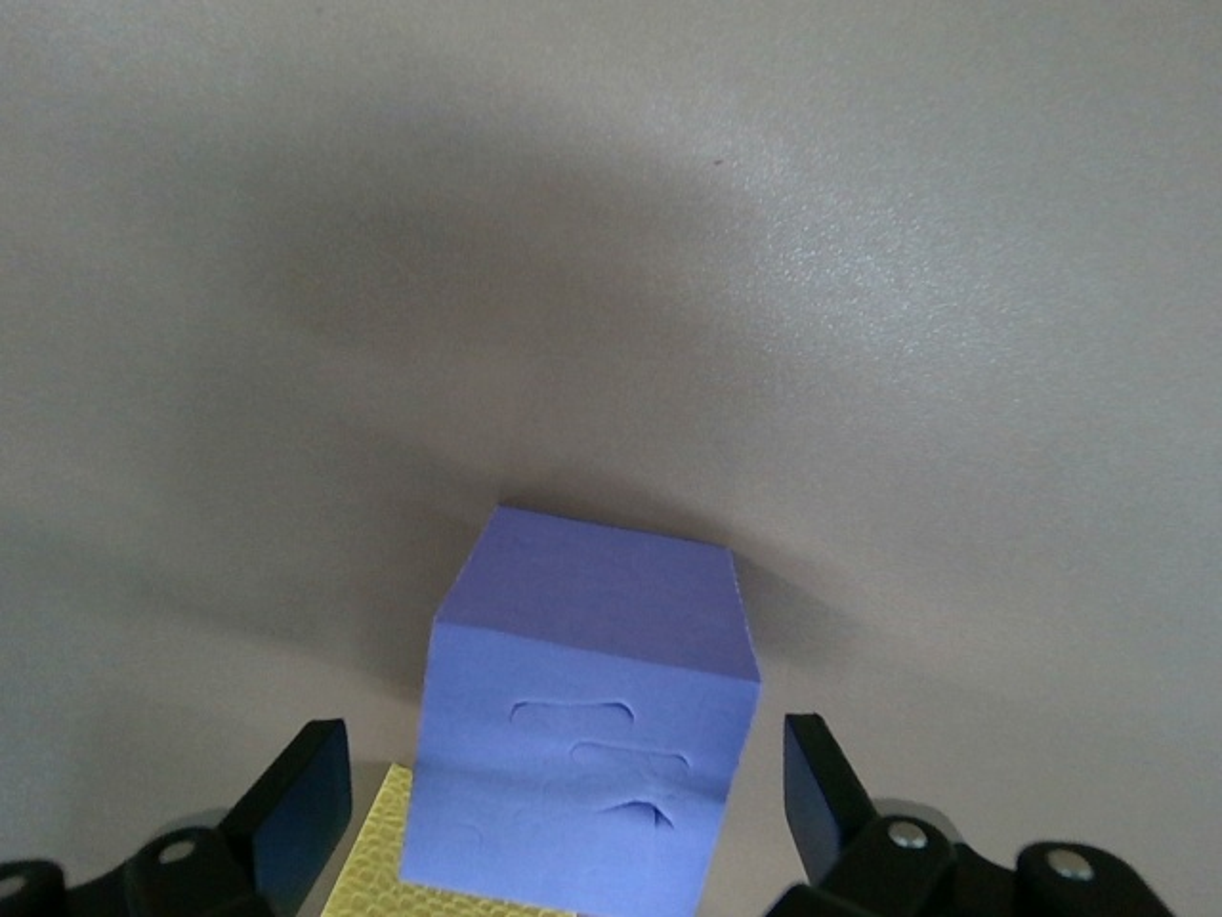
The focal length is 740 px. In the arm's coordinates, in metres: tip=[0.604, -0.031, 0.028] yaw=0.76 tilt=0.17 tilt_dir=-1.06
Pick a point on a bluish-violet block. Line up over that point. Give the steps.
Bluish-violet block: pixel (592, 682)
Spot straight below the gripper: (567, 730)
Gap right in the picture ≈ 0.008 m
Gap up in the picture ≈ 0.028 m
Picture right, in the arm's axes = (cos(yaw), sin(yaw)) = (cos(0.76), sin(0.76)) = (0.725, 0.689)
Picture up, in the arm's axes = (-sin(yaw), cos(yaw)) = (-0.689, 0.725)
Move = gap right × picture right + gap up × picture up = 0.008 × (0.725, 0.689) + 0.028 × (-0.689, 0.725) = (-0.013, 0.026) m
Target = tip + move = (0.604, -0.031) + (-0.013, 0.026) = (0.591, -0.005) m
Distance to move = √((-0.013)² + 0.026²) = 0.029 m
Already lined up (within 0.02 m)? 0.029 ≥ 0.02, so no
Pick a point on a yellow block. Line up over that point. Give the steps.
Yellow block: pixel (367, 889)
Spot straight below the gripper: (567, 730)
Gap right in the picture ≈ -0.048 m
Gap up in the picture ≈ -0.040 m
Picture right, in the arm's axes = (cos(yaw), sin(yaw)) = (cos(0.76), sin(0.76)) = (0.725, 0.689)
Picture up, in the arm's axes = (-sin(yaw), cos(yaw)) = (-0.689, 0.725)
Move = gap right × picture right + gap up × picture up = -0.048 × (0.725, 0.689) + (-0.040) × (-0.689, 0.725) = (-0.007, -0.062) m
Target = tip + move = (0.604, -0.031) + (-0.007, -0.062) = (0.597, -0.093) m
Distance to move = √((-0.007)² + (-0.062)²) = 0.062 m
Already lined up (within 0.02 m)? 0.062 ≥ 0.02, so no
